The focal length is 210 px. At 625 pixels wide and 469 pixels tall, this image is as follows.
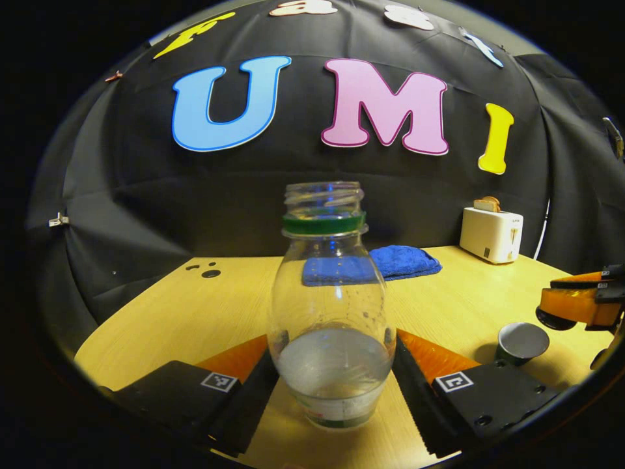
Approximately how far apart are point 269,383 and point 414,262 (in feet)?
1.409

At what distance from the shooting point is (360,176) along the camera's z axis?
48.7cm

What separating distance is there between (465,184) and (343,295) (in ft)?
2.069

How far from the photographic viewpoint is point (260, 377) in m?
0.088

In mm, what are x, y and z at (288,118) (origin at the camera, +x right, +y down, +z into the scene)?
(-64, -309, 419)

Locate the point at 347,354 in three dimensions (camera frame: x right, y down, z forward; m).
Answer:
(0.016, 0.068, 0.088)

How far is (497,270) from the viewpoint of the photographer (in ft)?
1.204

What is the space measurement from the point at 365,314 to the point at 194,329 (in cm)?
31.6

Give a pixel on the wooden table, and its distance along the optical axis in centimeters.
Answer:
(181, 319), 29.3 centimeters

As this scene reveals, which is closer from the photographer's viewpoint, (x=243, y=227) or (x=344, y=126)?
(x=344, y=126)

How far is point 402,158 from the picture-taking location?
46.6 centimetres

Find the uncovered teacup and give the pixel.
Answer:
[521, 342]

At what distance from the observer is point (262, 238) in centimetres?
55.7

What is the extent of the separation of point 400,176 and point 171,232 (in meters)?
0.680

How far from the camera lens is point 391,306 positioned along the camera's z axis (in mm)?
318

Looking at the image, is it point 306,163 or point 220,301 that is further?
point 306,163

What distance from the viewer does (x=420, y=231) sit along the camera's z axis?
55.7 cm

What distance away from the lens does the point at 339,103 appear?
0.403 metres

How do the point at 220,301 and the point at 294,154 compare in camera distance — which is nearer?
the point at 220,301
